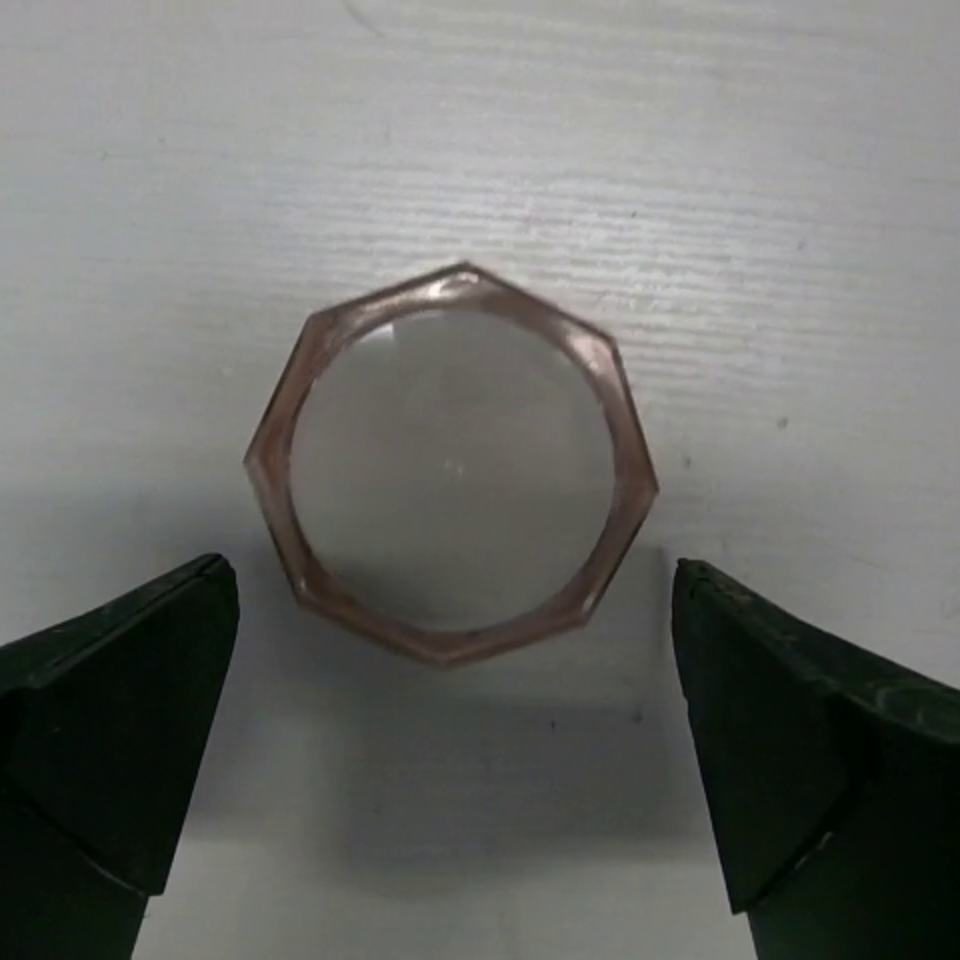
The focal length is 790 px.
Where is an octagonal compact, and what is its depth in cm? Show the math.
Position in the image: (447, 461)
Edges: (280, 382), (622, 553)
Span in the image = sqrt((622 - 280)^2 + (553 - 382)^2) = 382 px
Physical span ≈ 7.4 cm
Depth = focal length * physical span / span in the image = 790 * 7.4 / 382 = 15.3 cm
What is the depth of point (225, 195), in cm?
14.6
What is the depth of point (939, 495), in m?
0.15
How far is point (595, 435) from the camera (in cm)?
15.0
